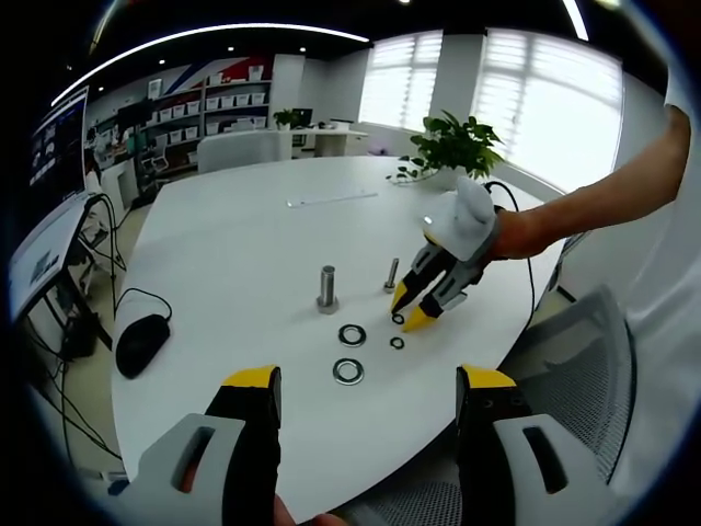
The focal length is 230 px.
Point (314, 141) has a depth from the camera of 132.0 in.
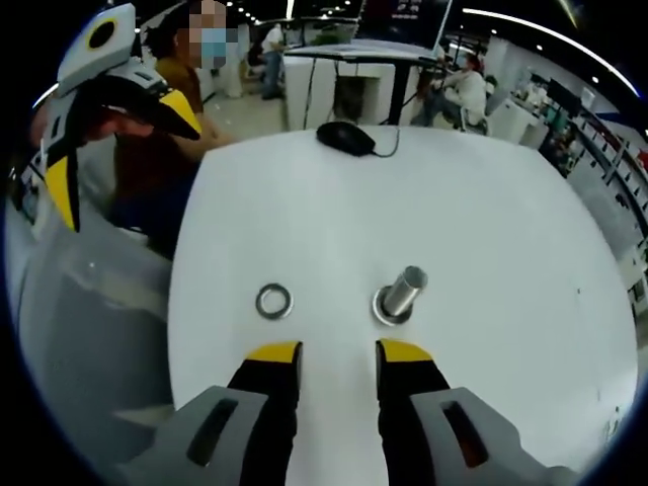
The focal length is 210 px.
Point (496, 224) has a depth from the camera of 10.0 in.
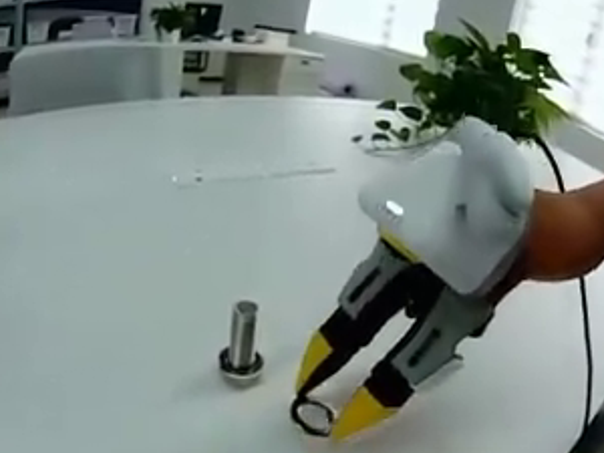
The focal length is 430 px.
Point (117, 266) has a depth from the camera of 16.6 in.
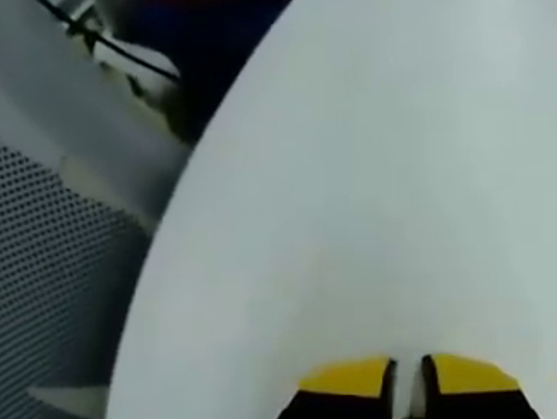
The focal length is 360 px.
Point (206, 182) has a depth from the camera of 7.4 in.
